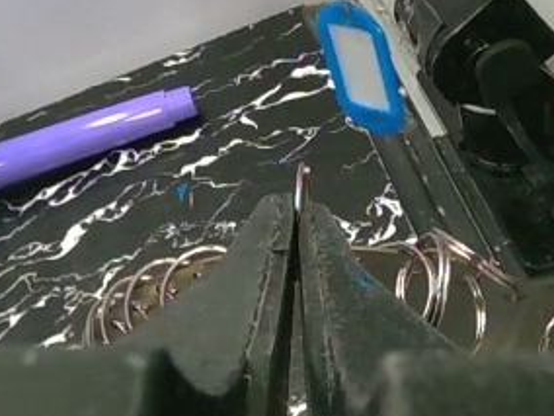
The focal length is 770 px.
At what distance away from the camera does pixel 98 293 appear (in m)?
0.539

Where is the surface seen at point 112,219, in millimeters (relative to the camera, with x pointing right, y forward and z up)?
(-123, 581, -8)

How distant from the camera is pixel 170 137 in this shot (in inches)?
24.42

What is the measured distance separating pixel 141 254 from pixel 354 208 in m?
0.154

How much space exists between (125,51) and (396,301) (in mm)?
650

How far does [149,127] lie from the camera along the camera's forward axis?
0.615 metres

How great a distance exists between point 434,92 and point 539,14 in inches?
6.20

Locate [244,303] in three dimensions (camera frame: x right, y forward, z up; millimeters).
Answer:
(-4, 94, -11)

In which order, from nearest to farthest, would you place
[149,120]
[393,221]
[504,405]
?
[504,405] < [393,221] < [149,120]

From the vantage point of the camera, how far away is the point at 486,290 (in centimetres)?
44.7

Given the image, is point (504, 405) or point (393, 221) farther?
point (393, 221)

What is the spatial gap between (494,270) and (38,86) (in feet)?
1.532

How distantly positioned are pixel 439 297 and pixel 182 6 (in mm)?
379

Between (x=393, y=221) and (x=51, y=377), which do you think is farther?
(x=393, y=221)

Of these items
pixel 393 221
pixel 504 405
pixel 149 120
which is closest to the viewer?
pixel 504 405

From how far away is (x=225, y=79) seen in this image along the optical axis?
650 mm

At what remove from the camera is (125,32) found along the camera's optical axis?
27.15 inches

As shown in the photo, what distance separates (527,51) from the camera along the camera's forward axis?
1.297 ft

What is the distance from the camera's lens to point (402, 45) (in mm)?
605

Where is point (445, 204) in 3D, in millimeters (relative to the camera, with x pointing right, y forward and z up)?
(110, 498, 3)

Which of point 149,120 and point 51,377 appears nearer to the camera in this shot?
point 51,377

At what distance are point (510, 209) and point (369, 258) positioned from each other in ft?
1.264

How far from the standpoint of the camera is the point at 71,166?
635 mm
